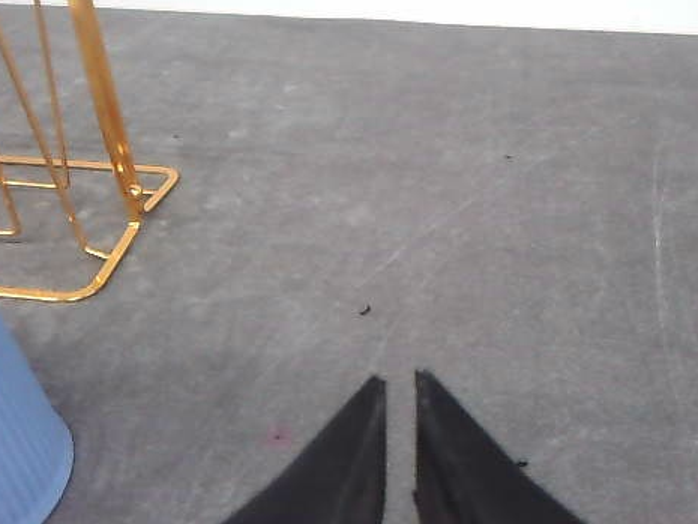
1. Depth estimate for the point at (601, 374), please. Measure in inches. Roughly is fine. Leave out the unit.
11
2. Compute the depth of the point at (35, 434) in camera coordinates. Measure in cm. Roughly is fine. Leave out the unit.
24
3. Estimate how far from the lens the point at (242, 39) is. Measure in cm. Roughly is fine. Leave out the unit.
64
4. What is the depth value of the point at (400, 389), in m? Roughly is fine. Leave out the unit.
0.28
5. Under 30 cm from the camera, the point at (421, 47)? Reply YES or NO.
NO.
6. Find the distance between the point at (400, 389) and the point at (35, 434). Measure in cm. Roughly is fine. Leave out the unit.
13
